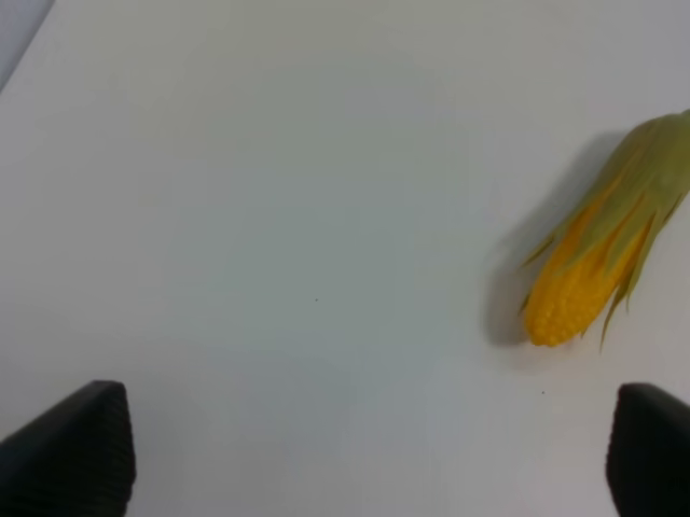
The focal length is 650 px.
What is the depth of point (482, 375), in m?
0.363
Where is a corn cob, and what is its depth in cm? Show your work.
Pixel: (598, 253)
Edge pixels: (578, 205), (649, 251)
Span in pixels = sqrt((649 - 578)**2 + (251 - 205)**2) = 85 px
True span ~ 4.3 cm
Distance from the camera = focal length * true span / span in pixels = 650 * 4.3 / 85 = 32.9 cm
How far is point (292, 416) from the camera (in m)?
0.351
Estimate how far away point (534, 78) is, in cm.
44.5
